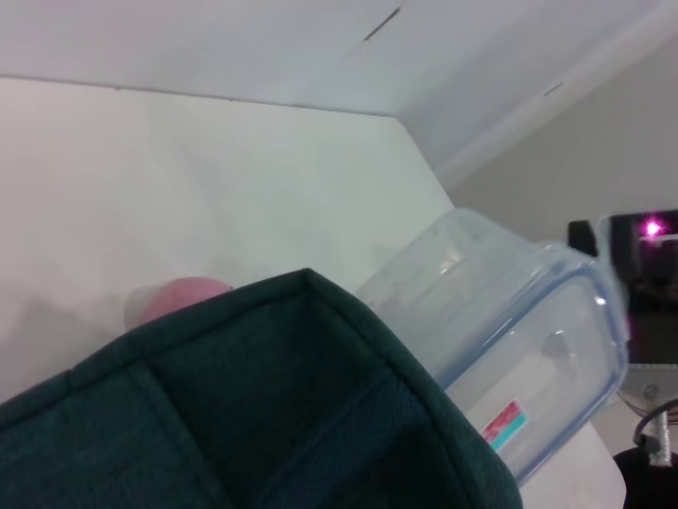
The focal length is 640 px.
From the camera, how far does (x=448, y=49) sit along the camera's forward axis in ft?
2.337

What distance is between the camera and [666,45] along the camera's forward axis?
113.3 cm

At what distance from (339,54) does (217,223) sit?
0.220 metres

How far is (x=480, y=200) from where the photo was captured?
1.332 m

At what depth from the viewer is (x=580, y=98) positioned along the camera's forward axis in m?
1.197

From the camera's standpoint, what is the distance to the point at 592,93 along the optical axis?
3.922ft

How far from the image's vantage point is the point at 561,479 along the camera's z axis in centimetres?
69.1

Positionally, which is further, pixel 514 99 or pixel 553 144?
pixel 553 144

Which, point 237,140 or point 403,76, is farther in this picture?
point 403,76

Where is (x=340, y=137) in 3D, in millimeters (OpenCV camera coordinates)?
(10, -136, 730)

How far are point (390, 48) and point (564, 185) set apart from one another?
745 millimetres

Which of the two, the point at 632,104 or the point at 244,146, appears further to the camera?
the point at 632,104

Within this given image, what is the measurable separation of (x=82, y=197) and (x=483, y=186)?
1.043m

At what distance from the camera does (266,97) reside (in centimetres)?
61.2

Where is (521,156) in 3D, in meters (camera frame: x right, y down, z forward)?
(0.374, -0.199, 1.277)

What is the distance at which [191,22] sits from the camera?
0.438m

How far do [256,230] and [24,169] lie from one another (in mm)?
183
